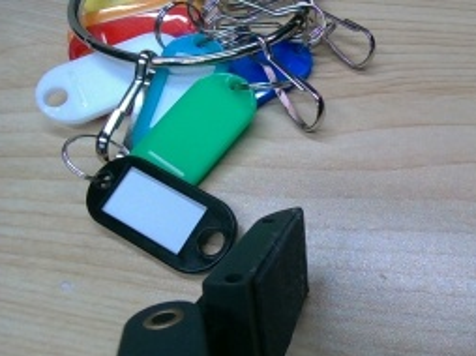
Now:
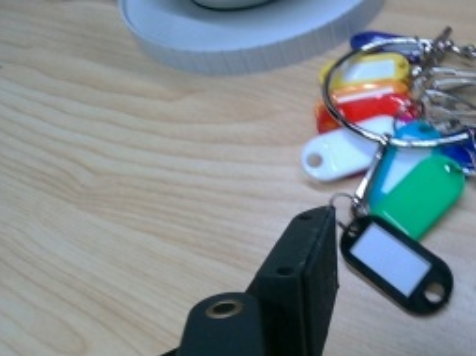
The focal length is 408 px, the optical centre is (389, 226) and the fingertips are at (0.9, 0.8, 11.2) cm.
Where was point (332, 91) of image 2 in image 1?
[86, 9]
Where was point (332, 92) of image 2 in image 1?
[84, 10]
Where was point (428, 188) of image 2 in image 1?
[207, 114]
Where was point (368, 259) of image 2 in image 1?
[125, 214]
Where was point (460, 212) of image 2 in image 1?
[256, 142]
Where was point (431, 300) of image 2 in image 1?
[209, 254]
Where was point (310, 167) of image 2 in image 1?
[49, 107]
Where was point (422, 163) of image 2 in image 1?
[198, 84]
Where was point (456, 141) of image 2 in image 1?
[241, 52]
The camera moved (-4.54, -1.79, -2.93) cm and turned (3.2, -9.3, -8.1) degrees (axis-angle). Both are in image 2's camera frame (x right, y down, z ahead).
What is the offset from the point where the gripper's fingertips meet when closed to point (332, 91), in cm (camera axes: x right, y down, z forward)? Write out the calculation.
In image 1: (86, 9)
Lens distortion: small
Corrected for the turn = (86, 9) rotated by (-3.2, 9.3, 8.1) degrees = (212, 24)
Shift in x = 212 - 332 = -120 px
Pixels from centre = 212 - 389 = -177 px
Depth = (focal length * move right - pixels from centre * move ahead) / shift = (408 * (-4.54) - (-177) * (-2.93)) / (-120) = (-1852.32 - 518.61) / (-120) = -2370.93 / (-120) = 19.8 cm
Right of the camera = (x - centre x) * depth / focal length = (332 - 389) * 19.8 / 408 = -2.8 cm
Down from the camera = (y - centre y) * depth / focal length = (91 - 226) * 19.8 / 408 = -6.6 cm
Offset = (right, down, depth) - fingertips = (-2.8, -6.6, 19.8) - (0.9, 0.8, 11.2) = (-3.7, -7.4, 8.6) cm
Between the fingers? no
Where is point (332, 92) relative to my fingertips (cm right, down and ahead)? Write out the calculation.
In image 1: (84, 10)
Lens distortion: small
Corrected for the turn = (84, 10) rotated by (-3.2, 9.3, 8.1) degrees = (210, 25)
Shift in x = 210 - 332 = -122 px
Pixels from centre = 210 - 389 = -179 px
Depth = (focal length * move right - pixels from centre * move ahead) / shift = (408 * (-4.54) - (-179) * (-2.93)) / (-122) = (-1852.32 - 524.47) / (-122) = -2376.79 / (-122) = 19.5 cm
Right of the camera = (x - centre x) * depth / focal length = (332 - 389) * 19.5 / 408 = -2.7 cm
Down from the camera = (y - centre y) * depth / focal length = (92 - 226) * 19.5 / 408 = -6.4 cm
Offset = (right, down, depth) - fingertips = (-2.7, -6.4, 19.5) - (0.9, 0.8, 11.2) = (-3.6, -7.2, 8.3) cm
Between the fingers? no
